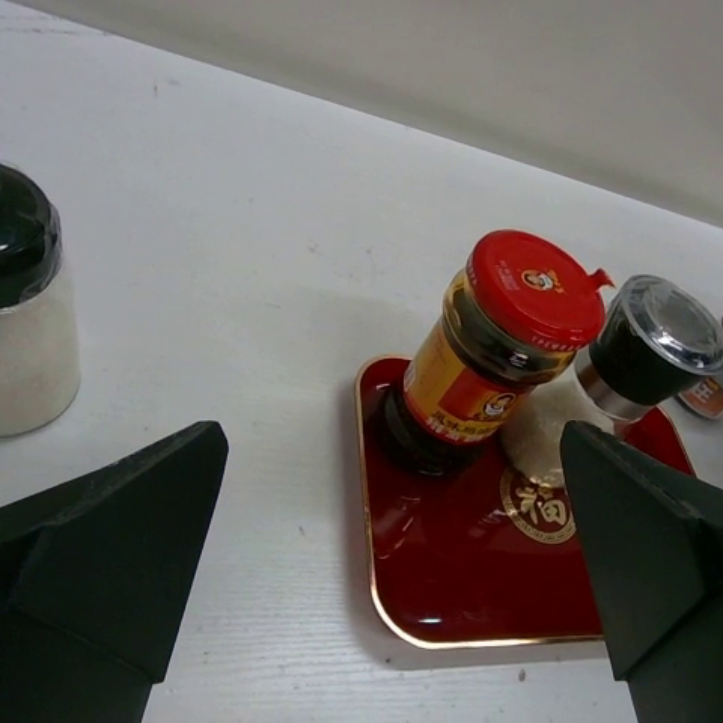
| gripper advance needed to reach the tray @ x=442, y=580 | 2.6 cm |
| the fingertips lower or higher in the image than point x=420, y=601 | Higher |
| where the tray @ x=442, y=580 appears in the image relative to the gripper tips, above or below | Below |
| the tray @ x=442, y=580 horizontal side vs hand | Right |
